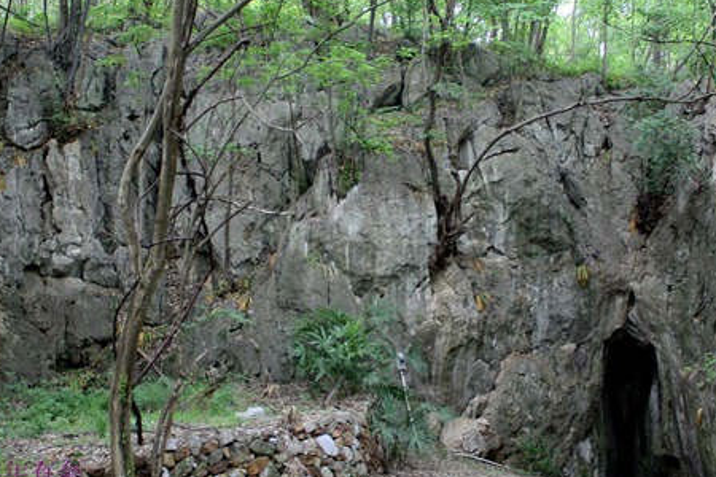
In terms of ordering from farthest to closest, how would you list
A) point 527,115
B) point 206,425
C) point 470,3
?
1. point 527,115
2. point 470,3
3. point 206,425

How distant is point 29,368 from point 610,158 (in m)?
9.19

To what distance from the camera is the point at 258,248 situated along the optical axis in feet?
40.4

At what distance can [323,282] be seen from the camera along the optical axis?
11.6m

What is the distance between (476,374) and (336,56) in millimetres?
4773

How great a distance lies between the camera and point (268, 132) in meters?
12.8

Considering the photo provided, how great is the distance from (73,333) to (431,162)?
221 inches

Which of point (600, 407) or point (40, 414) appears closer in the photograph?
point (40, 414)

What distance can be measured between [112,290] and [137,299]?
5508mm

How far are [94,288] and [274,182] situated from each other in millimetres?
3082

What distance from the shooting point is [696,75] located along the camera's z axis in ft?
45.7

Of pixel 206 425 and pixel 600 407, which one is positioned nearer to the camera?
pixel 206 425

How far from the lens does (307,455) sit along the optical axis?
343 inches

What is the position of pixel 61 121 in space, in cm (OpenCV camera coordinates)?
(-447, -177, 1224)

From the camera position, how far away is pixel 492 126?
1285 cm

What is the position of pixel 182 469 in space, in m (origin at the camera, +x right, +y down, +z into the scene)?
(-1.71, 2.24, 8.10)

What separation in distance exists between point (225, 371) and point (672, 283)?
6.61 meters

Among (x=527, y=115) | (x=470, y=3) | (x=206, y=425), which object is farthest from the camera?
(x=527, y=115)

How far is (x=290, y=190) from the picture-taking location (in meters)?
12.6

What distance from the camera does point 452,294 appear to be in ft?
38.2

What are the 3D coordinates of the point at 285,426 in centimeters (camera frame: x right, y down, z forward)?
(-78, 204, 901)

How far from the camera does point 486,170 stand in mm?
12374

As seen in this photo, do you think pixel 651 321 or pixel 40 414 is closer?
pixel 40 414
